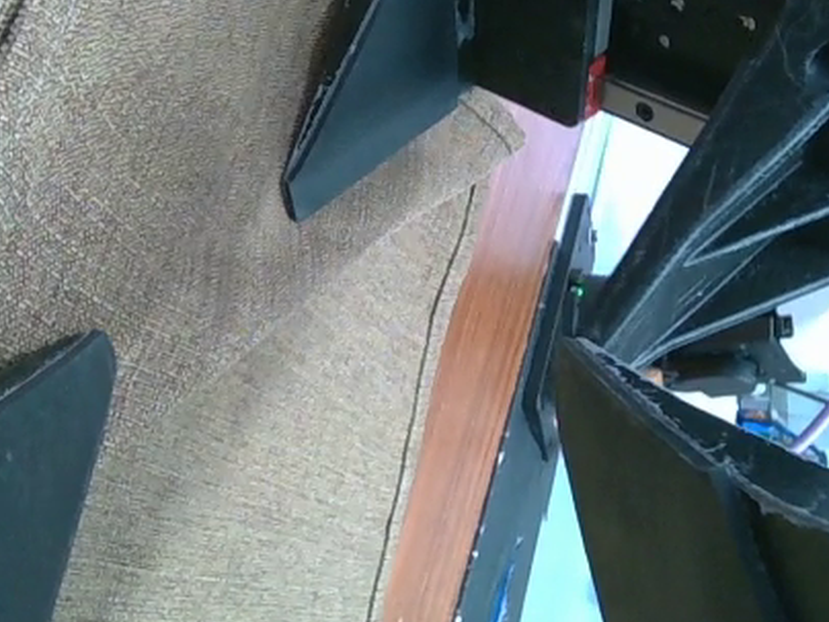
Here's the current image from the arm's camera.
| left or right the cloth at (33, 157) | Left |
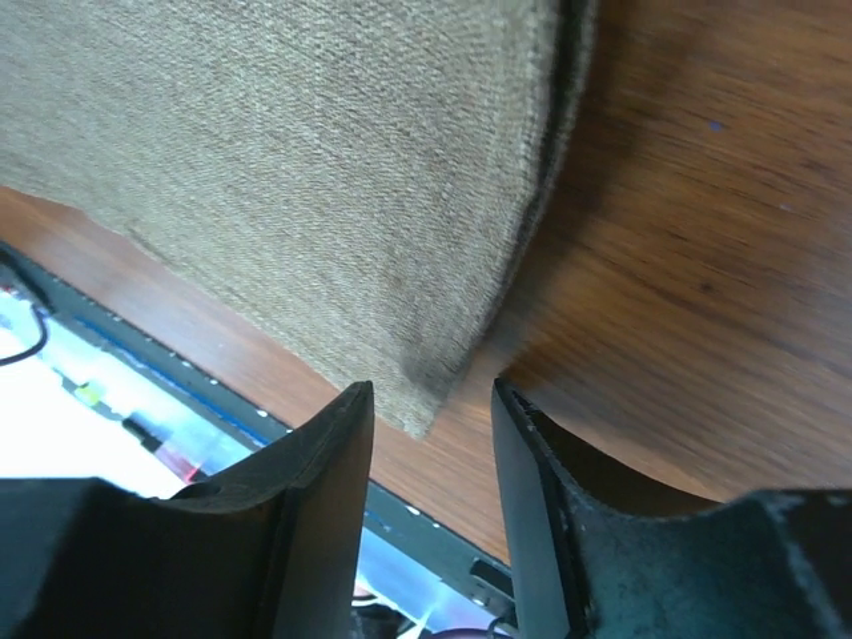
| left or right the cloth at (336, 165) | Left |
